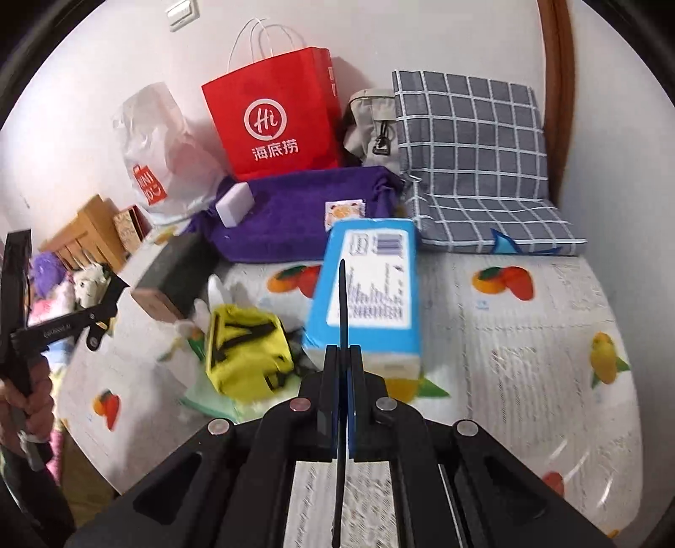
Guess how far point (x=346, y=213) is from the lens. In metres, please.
0.38 m

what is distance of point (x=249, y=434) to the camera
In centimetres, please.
7 cm

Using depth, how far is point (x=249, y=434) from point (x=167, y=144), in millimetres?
532 mm

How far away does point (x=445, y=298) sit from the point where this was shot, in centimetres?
26 cm

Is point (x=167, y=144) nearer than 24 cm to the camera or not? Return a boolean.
false

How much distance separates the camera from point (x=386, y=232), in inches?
10 in

